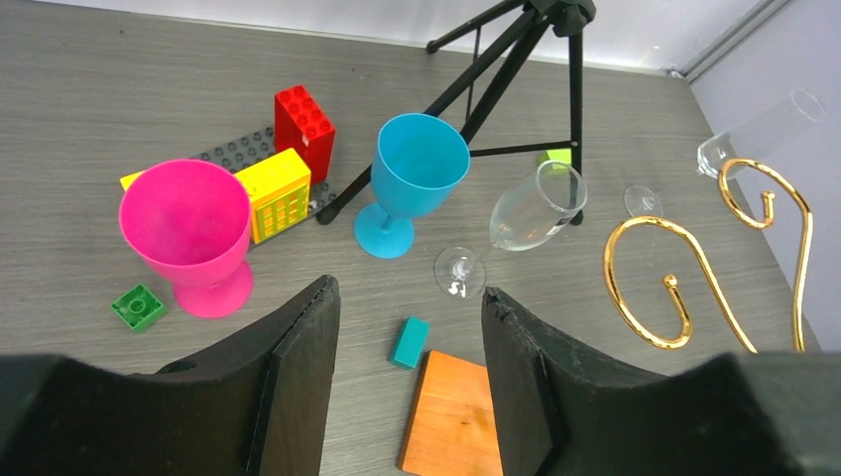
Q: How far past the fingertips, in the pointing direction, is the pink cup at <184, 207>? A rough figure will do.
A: 0.16 metres
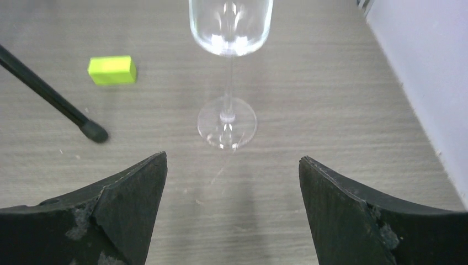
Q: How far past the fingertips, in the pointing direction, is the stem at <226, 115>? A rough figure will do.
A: 0.12 metres
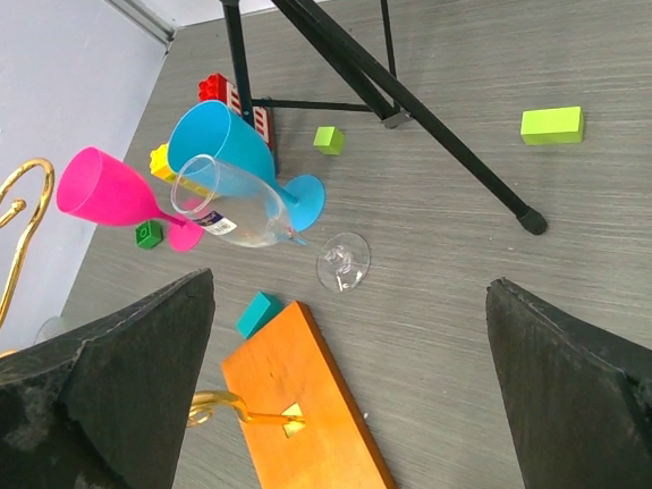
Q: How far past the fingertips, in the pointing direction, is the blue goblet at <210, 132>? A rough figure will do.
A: 0.32 metres
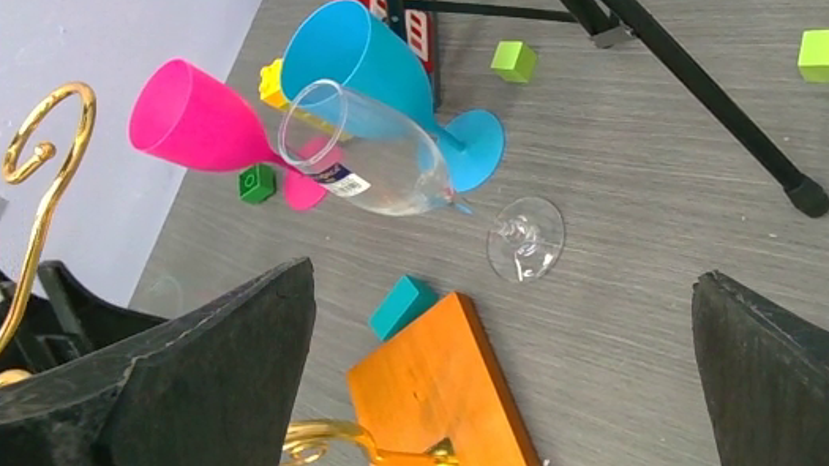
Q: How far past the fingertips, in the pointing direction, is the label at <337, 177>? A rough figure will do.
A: 0.15 metres
